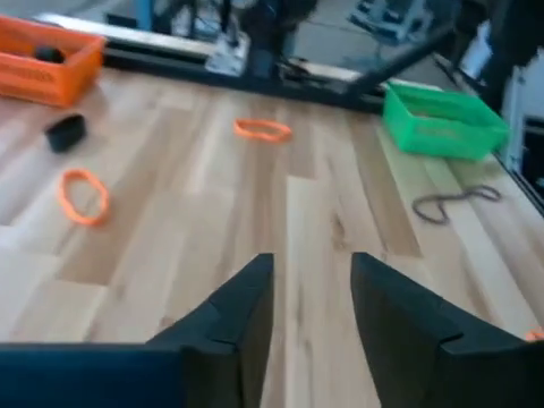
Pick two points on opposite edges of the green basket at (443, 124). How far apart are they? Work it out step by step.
Physical size ≈ 16.5 cm
Edge pixels: (384, 115), (508, 133)
Size in the image = √((508 - 384)² + (133 - 115)²) = 125 px
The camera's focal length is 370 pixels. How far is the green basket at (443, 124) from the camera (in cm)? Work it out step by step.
Distance = focal length · physical size / size in the image = 370 · 16.5 / 125 = 48.8 cm
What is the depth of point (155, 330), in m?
0.247
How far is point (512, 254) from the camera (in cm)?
37.6
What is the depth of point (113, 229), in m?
0.307
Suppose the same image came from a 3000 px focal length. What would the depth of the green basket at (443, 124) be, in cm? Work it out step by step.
Distance = focal length · physical size / size in the image = 3000 · 16.5 / 125 = 396.0 cm
